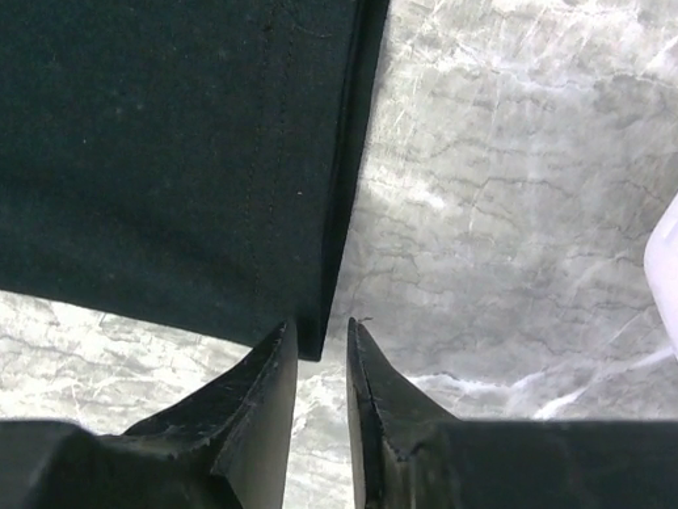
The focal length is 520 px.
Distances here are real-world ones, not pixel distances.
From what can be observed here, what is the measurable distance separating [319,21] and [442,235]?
70 mm

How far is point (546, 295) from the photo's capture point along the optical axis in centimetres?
16.6

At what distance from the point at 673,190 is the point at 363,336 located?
0.103 m

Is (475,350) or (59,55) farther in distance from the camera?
(475,350)

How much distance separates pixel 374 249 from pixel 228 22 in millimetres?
76

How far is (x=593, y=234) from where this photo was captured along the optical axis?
0.517ft

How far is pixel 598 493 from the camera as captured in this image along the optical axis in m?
0.031

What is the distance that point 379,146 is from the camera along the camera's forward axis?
0.150m

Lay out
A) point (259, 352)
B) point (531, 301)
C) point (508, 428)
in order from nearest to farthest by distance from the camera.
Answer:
point (508, 428)
point (259, 352)
point (531, 301)

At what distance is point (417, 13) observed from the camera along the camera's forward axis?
0.137 metres

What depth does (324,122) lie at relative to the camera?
0.476 feet

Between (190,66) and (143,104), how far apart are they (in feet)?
0.058

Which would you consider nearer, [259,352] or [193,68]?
[259,352]

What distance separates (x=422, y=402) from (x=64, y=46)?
13.2 centimetres

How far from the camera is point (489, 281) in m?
0.165

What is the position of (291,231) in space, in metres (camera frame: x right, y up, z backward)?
(-0.014, 0.007, -0.158)

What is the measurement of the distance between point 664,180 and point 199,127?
0.136m

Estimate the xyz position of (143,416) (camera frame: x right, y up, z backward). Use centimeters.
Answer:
(-7.3, -6.0, -18.9)

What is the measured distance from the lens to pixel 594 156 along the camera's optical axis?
0.149m

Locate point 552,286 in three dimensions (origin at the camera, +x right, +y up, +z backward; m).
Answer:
(0.068, -0.010, -0.164)

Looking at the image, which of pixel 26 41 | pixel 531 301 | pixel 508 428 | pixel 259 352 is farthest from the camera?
pixel 531 301

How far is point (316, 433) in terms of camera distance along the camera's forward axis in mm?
189
